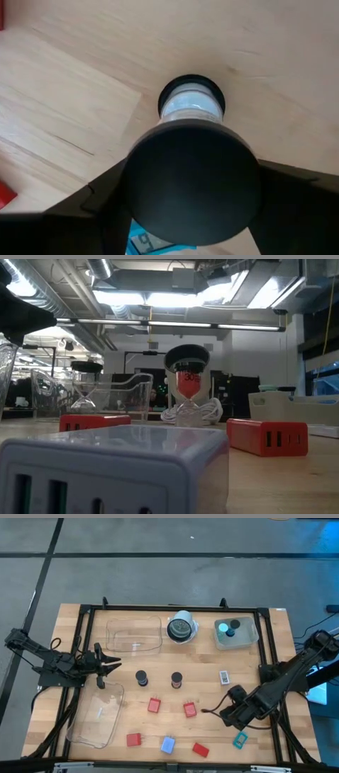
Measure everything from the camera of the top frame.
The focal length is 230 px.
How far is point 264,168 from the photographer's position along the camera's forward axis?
3.22 inches

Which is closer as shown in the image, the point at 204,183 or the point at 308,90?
the point at 204,183

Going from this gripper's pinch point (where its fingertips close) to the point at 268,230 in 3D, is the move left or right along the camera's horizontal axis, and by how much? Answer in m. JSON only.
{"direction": "right", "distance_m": 0.024}

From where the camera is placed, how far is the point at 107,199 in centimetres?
6.5

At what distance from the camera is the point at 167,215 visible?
75 mm

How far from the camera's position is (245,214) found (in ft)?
0.243

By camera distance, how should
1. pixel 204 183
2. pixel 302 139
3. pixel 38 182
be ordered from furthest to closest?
pixel 38 182
pixel 302 139
pixel 204 183

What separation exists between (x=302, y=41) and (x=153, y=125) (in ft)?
0.383

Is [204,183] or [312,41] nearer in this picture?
[204,183]

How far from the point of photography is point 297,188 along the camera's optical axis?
64 millimetres

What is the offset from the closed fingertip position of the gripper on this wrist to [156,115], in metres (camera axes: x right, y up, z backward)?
(-0.018, 0.027, -0.067)

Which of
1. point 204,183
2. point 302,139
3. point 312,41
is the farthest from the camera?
point 302,139

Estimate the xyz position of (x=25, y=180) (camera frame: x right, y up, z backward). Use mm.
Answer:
(-135, -50, -209)

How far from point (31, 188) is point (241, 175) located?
211mm

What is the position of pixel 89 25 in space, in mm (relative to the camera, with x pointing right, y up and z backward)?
(-57, 71, -159)

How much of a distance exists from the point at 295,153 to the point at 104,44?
0.536 feet

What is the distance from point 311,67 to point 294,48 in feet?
0.058

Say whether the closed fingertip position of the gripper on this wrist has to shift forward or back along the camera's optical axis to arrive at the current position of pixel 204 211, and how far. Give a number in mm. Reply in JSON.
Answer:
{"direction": "back", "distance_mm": 36}

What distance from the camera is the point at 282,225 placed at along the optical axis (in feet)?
0.219

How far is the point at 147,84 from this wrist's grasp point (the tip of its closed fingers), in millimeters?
81

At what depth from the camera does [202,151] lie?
0.228 ft

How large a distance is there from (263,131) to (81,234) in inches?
6.04

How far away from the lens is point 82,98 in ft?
0.581

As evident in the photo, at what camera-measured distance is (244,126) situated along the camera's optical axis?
173 mm

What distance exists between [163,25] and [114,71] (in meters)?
0.049

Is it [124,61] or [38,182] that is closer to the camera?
[124,61]

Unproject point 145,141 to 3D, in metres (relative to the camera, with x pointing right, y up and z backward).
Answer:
(-0.008, -0.004, -0.070)
